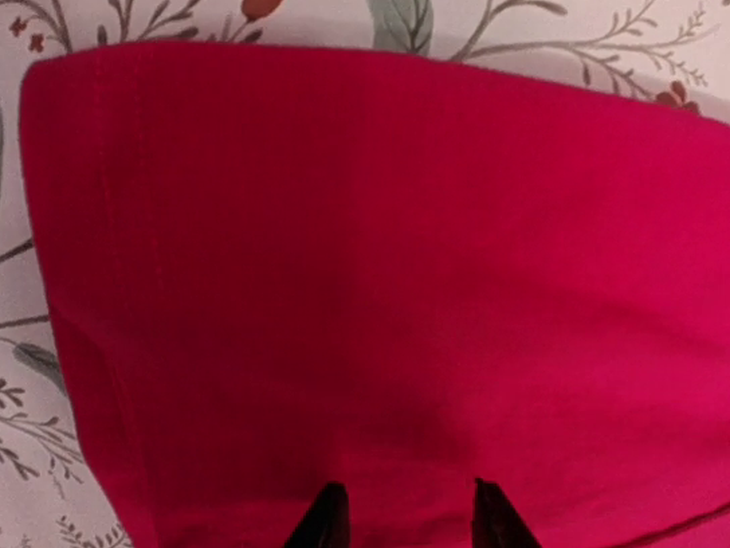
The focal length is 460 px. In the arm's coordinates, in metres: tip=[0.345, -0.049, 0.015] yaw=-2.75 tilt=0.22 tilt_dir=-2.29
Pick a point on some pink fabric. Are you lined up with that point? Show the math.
Pink fabric: at (396, 277)
Going straight down, the gripper lands at: (402, 467)
Gap right in the image ≈ 0.000 m
Gap up in the image ≈ 0.049 m
Image right, in the arm's axes = (cos(yaw), sin(yaw)) = (cos(-2.75), sin(-2.75)) = (-0.924, -0.382)
Image up, in the arm's axes = (-sin(yaw), cos(yaw)) = (0.382, -0.924)
Move = gap right × image right + gap up × image up = 0.000 × (-0.924, -0.382) + 0.049 × (0.382, -0.924) = (0.019, -0.045) m
New position = tip + move = (0.345, -0.049) + (0.019, -0.045) = (0.364, -0.094) m
Length of the move = √(0.019² + (-0.045)²) = 0.049 m
Lined up (within 0.02 m)? 0.049 ≥ 0.02, so no
